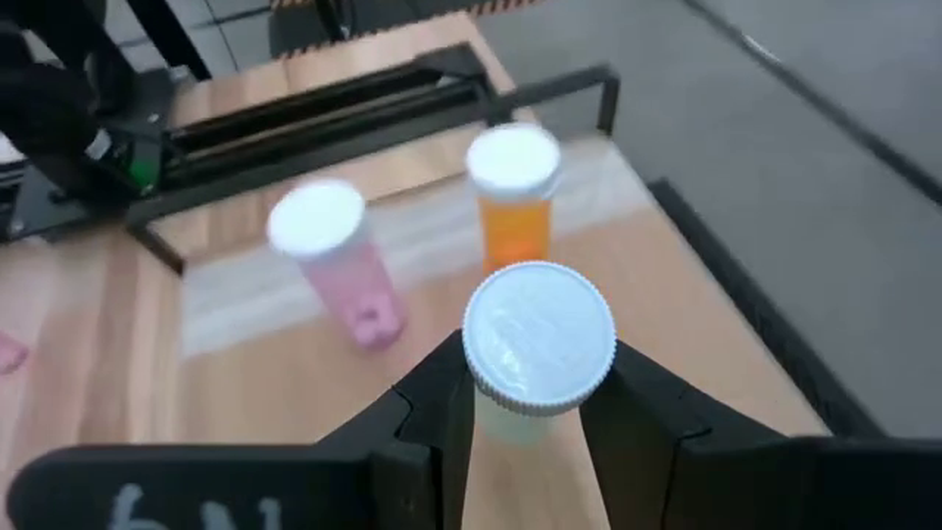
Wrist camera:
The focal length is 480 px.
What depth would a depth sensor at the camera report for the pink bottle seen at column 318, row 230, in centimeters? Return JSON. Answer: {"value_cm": 12.4}
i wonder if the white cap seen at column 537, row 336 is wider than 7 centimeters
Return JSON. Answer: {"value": false}
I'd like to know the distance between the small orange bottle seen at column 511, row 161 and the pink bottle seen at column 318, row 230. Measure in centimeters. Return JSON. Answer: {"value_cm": 5.5}
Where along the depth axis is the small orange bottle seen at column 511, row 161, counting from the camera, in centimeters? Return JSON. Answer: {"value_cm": 13.1}
